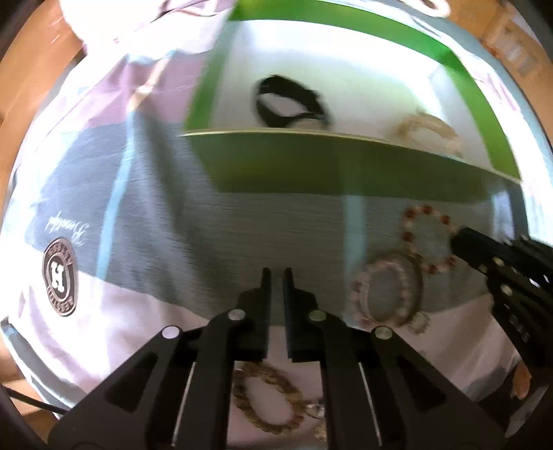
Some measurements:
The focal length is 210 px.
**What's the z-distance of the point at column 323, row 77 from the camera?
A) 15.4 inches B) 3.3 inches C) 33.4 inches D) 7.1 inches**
D

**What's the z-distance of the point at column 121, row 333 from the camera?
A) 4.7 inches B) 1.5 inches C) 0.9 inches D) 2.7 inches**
A

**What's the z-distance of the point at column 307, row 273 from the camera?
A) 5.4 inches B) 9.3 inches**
A

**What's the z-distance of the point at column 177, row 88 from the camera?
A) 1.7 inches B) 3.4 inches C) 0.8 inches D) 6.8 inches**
D

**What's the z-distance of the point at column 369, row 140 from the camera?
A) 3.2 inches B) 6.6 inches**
A

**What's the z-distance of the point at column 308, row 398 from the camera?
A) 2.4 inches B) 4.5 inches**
B

